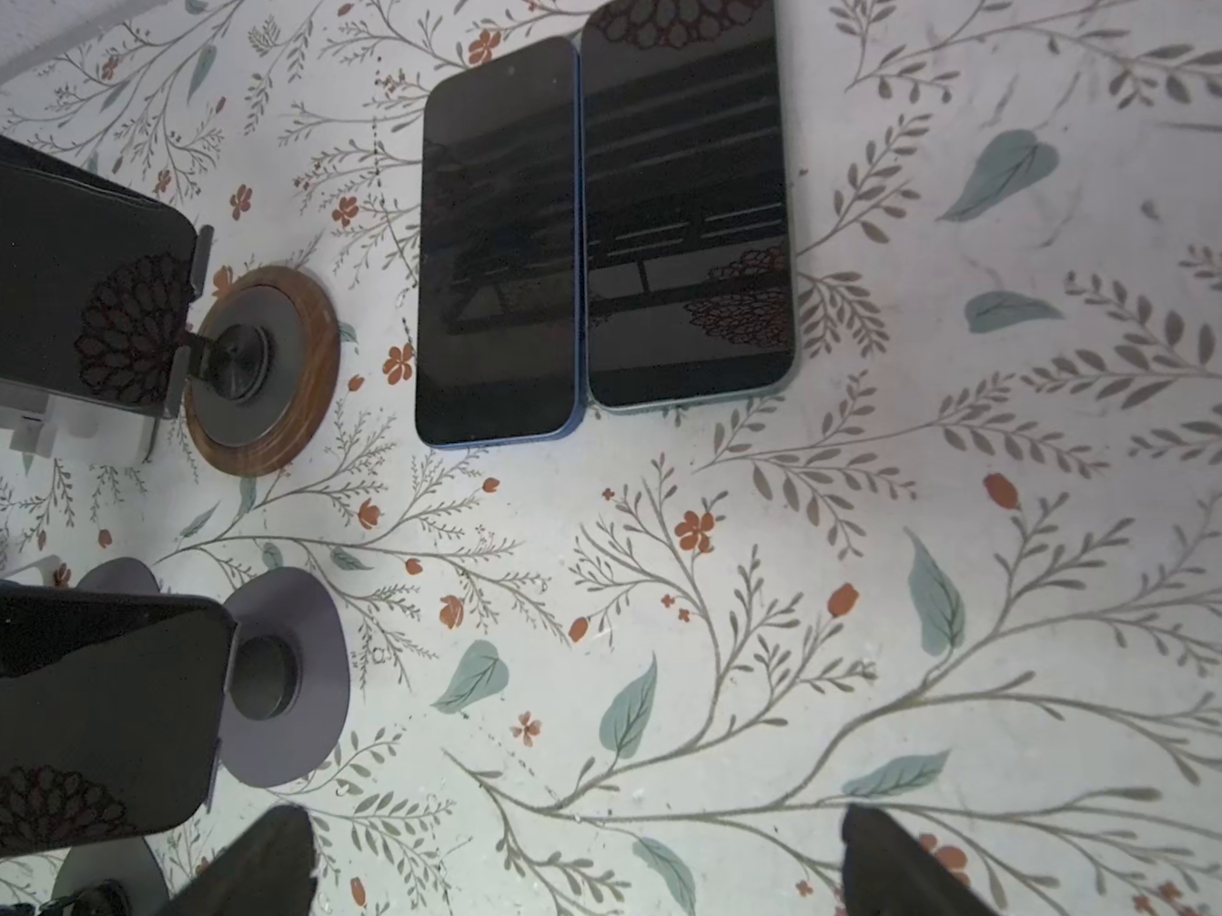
Question: Check the length of the phone located at x=502, y=364. I need it in centimetres.
Answer: around 14.8 centimeters

